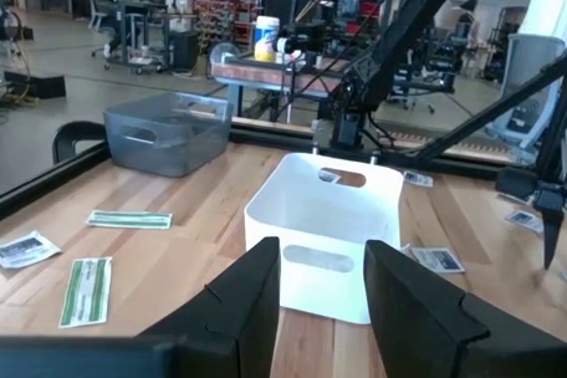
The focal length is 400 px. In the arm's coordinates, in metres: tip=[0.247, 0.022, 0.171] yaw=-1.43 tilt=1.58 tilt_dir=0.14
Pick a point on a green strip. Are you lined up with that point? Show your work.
Green strip: at (76, 262)
Spot straight below the gripper: below the image
Error right in the image ≈ -0.201 m
Error up in the image ≈ 0.241 m
Image right, in the arm's axes = (cos(yaw), sin(yaw)) = (cos(-1.43), sin(-1.43)) = (0.140, -0.990)
Image up, in the arm's axes = (-sin(yaw), cos(yaw)) = (0.990, 0.140)
Move = error right · image right + error up · image up = -0.201 · (0.140, -0.990) + 0.241 · (0.990, 0.140) = (0.210, 0.233) m
Target = tip + move = (0.247, 0.022) + (0.210, 0.233) = (0.457, 0.255) m
Length of the move = √(0.210² + 0.233²) = 0.314 m
Lined up (within 0.02 m)? 0.314 ≥ 0.02, so no
